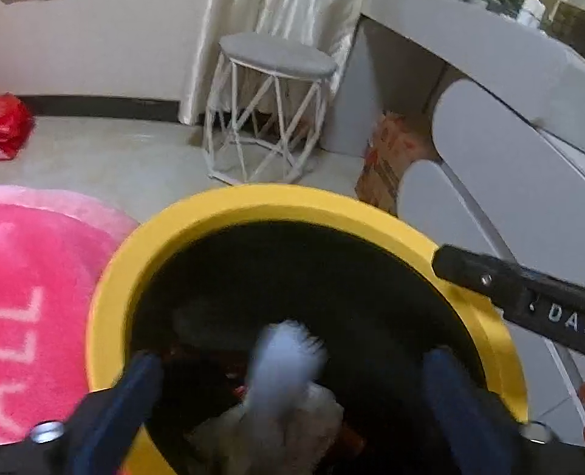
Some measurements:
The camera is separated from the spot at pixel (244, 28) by 42.2 in.
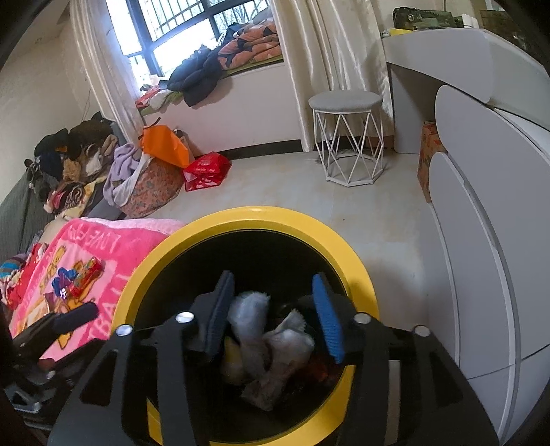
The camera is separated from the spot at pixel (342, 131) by 43.5 in.
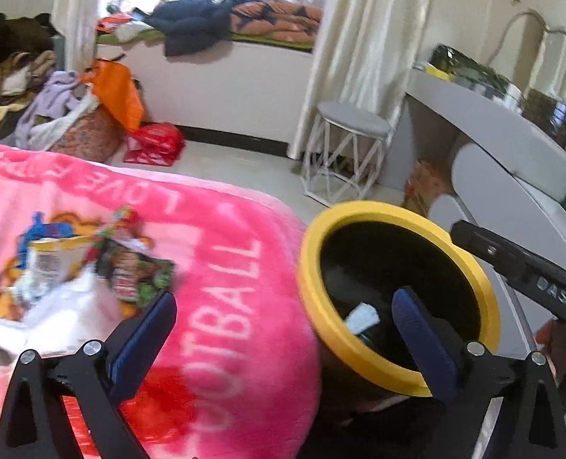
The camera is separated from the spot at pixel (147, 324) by 3.3 in.
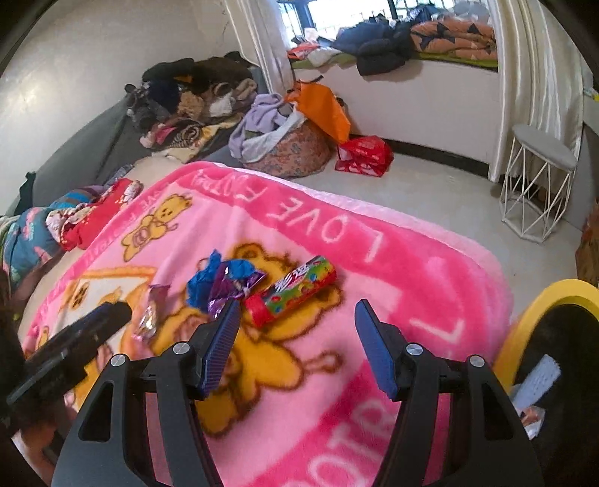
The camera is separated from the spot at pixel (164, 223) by 16.9 in.
